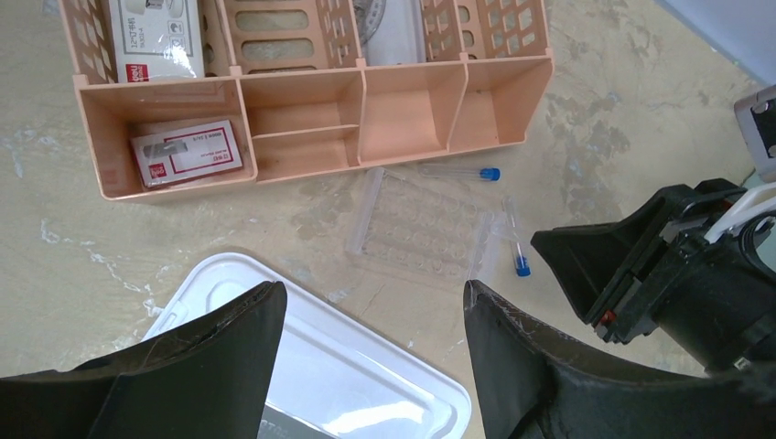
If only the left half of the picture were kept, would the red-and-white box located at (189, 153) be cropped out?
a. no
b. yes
a
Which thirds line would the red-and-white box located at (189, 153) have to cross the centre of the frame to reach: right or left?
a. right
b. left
a
